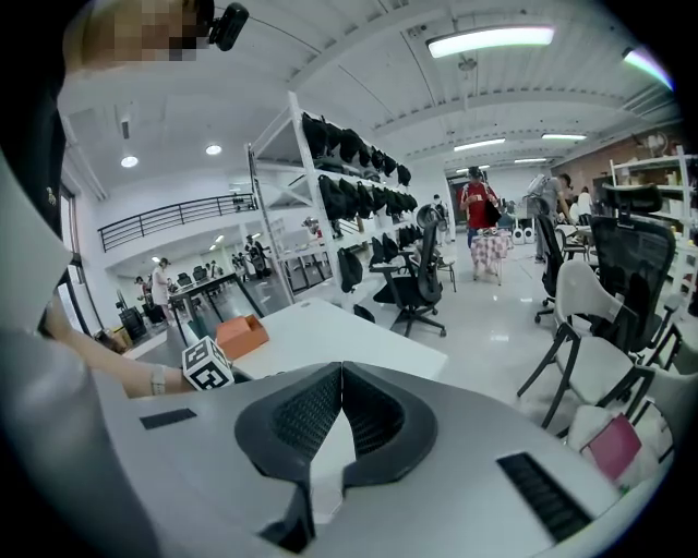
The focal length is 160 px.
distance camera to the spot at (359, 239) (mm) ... 1109
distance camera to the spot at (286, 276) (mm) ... 1328
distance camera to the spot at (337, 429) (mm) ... 228
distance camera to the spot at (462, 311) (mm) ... 1612
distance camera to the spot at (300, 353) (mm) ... 495
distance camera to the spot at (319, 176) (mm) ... 827
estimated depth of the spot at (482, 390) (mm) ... 781
